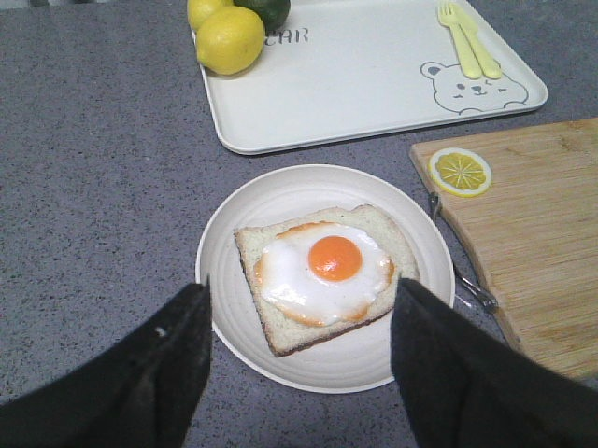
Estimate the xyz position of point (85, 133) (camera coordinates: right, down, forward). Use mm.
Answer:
(-212, -70, 457)

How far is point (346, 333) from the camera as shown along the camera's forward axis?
1.127 ft

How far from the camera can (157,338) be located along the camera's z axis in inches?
3.34

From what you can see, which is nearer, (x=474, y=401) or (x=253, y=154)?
(x=474, y=401)

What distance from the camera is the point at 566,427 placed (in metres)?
0.061

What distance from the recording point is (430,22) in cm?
60.7

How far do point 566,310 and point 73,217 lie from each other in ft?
1.340

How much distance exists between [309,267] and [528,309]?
0.171 metres

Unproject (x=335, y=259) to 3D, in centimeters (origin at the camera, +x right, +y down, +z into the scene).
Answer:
(2.8, 4.4, 35.2)

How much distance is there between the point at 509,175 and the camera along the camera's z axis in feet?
1.439

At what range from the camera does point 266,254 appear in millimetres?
354

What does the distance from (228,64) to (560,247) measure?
1.196 feet

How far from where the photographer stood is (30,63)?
0.518m

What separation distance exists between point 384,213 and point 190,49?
32.0cm

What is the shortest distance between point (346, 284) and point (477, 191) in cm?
16.6

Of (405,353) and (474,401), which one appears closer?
(474,401)

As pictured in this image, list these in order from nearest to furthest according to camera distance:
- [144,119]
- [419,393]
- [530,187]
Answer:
1. [419,393]
2. [530,187]
3. [144,119]

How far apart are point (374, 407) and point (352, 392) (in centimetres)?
2.6

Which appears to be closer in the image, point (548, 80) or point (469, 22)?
point (548, 80)

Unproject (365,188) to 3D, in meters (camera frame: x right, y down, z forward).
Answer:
(0.059, -0.014, 0.409)

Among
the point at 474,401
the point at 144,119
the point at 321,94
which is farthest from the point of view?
the point at 321,94

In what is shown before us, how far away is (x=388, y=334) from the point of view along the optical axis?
1.129ft

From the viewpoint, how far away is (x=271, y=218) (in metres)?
0.402
